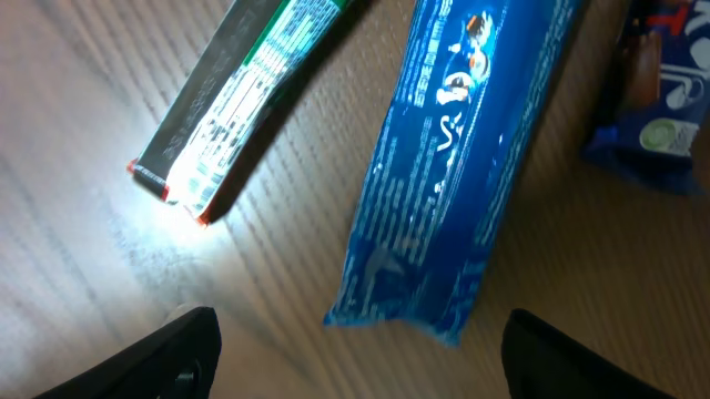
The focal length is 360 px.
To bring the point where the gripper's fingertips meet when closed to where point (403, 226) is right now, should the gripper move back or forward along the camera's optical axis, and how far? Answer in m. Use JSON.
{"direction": "forward", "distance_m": 0.019}

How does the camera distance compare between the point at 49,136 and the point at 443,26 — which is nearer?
the point at 443,26

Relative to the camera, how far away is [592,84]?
0.128m

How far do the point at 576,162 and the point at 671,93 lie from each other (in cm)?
3.4

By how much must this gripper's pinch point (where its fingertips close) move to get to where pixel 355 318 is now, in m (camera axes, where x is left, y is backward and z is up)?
(0.000, -0.037, -0.010)

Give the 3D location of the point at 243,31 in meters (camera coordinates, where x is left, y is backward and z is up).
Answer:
(0.036, -0.115, 0.054)

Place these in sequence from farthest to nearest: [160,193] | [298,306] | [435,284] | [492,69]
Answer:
[298,306] → [160,193] → [435,284] → [492,69]

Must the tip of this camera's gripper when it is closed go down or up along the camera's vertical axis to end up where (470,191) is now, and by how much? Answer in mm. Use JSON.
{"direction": "up", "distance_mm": 36}

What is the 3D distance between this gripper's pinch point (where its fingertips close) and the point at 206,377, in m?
0.039

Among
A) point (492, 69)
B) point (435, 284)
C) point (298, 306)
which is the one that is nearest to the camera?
point (492, 69)

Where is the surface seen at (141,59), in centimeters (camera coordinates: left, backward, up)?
(8.3, -13.7, 5.4)

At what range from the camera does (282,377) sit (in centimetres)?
17.6

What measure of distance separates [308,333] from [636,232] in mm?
145

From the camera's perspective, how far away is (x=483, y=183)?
0.106 metres

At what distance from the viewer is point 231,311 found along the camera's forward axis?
167 mm

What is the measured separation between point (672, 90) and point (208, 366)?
16.0 cm

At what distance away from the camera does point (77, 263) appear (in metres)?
0.166

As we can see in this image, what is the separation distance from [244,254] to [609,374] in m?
0.134

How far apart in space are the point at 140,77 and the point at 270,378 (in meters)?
0.147

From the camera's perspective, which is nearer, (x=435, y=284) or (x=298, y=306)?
(x=435, y=284)

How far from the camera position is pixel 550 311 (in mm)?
155

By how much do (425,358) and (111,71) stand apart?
18.0cm

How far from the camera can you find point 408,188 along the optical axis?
0.110 meters

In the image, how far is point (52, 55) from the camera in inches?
5.49

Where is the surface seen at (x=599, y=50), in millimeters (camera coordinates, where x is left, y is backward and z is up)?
(-85, -125, 53)

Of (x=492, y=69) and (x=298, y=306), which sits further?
(x=298, y=306)

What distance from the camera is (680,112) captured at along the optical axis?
0.375ft
